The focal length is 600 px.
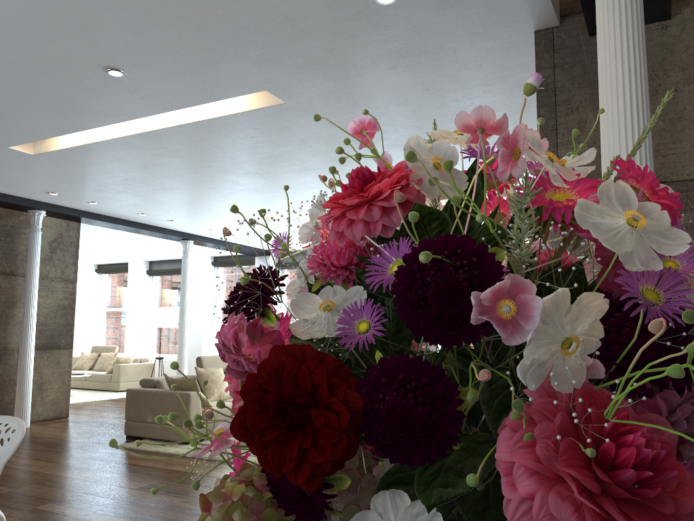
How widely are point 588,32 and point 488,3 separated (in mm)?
589

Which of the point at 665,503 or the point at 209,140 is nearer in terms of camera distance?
the point at 665,503

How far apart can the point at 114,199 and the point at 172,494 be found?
4.54m

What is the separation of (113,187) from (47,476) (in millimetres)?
3459

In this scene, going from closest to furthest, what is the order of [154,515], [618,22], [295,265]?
[618,22], [154,515], [295,265]

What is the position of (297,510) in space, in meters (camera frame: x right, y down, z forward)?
(-0.04, 0.18, 0.44)

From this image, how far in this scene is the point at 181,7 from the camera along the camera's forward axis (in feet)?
10.6

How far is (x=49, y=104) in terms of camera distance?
4652mm

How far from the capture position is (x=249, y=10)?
327cm

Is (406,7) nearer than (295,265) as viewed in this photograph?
Yes

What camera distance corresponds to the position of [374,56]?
3.81m

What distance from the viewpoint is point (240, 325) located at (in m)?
0.47

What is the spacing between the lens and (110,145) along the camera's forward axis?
566cm

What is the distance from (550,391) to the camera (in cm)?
39

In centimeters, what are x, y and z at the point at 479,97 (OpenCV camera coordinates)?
(98, -121, 445)

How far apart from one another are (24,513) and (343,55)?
3797 millimetres

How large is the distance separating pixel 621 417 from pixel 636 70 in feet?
6.55

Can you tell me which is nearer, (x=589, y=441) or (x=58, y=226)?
(x=589, y=441)

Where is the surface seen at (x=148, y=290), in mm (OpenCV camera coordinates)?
(-4877, 742, 14785)

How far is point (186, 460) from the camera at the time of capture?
595 cm

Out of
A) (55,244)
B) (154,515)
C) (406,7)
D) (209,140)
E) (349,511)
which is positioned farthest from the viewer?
(55,244)

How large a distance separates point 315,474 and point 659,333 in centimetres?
23

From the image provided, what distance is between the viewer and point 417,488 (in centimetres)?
41
